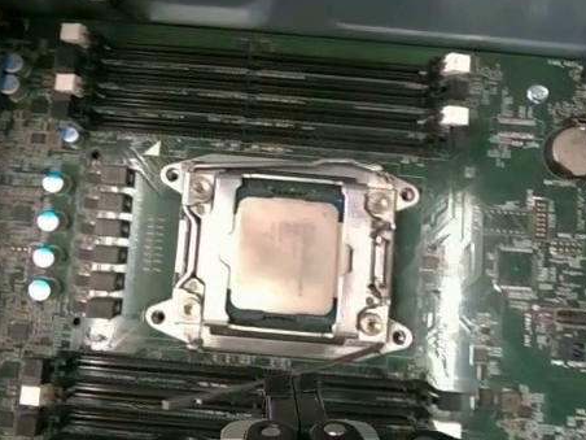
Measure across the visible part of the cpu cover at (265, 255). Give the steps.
Real size ≈ 8.2 cm
Edges: (178, 251), (391, 263)
Size in the image = √((391 - 178)² + (263 - 251)²) = 213 px
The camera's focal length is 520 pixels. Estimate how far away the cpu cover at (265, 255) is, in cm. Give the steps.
Depth = focal length × real size / size in the image = 520 × 8.2 / 213 = 20.0 cm
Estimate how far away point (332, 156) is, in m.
0.206
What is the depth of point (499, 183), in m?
0.207
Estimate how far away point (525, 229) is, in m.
0.205
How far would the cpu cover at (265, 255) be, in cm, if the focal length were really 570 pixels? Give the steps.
Depth = focal length × real size / size in the image = 570 × 8.2 / 213 = 21.9 cm
